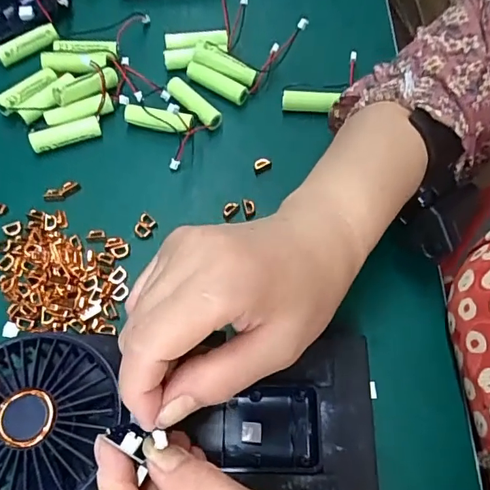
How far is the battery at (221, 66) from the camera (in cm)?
36.1
